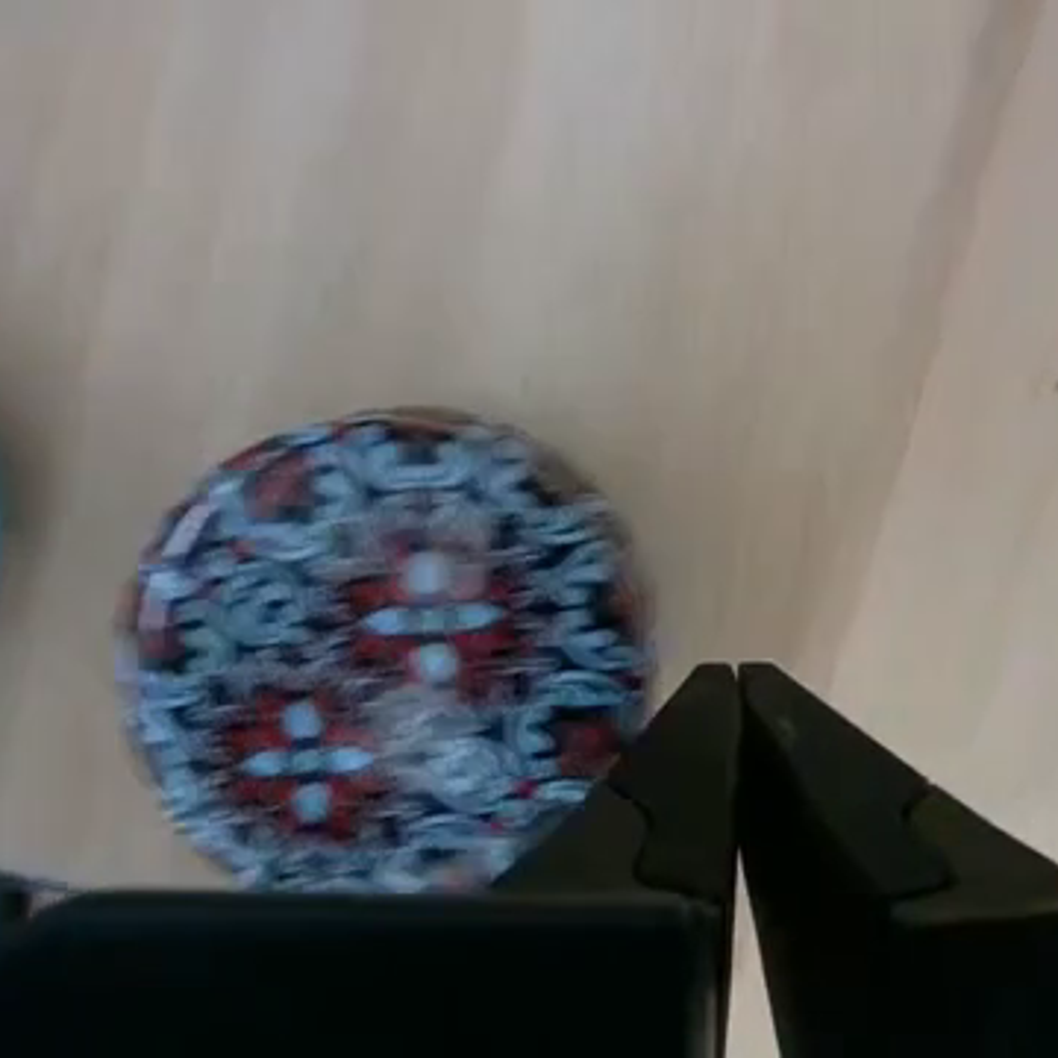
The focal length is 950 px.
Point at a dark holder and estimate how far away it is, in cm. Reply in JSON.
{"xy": [392, 645], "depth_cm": 10.4}
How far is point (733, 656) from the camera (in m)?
0.151
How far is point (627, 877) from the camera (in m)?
0.060
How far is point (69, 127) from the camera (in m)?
0.141
